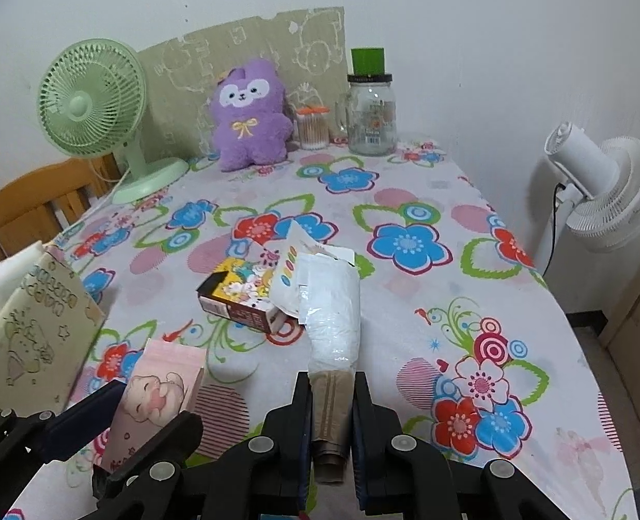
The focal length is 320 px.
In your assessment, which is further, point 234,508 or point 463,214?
point 463,214

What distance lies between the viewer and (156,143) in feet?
2.060

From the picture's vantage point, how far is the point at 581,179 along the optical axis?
462 mm

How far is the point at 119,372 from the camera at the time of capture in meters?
0.211

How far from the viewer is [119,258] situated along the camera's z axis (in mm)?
350

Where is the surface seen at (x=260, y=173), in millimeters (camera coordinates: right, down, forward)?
(-96, -141, 496)

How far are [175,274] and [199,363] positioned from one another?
19.8 centimetres

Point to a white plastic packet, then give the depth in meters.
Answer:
[334, 310], 0.120 meters

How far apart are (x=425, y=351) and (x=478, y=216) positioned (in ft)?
0.687

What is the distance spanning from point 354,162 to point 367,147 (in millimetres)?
39

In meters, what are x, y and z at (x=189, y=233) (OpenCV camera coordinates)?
(-0.160, -0.036, 0.370)

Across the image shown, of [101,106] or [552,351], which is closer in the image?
[552,351]

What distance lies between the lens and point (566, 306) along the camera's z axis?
0.916 m

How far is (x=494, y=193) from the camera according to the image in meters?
0.685

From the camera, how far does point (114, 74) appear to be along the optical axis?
353 millimetres

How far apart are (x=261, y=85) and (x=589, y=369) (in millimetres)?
595

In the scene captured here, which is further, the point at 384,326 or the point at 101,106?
the point at 101,106

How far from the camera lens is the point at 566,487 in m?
0.105
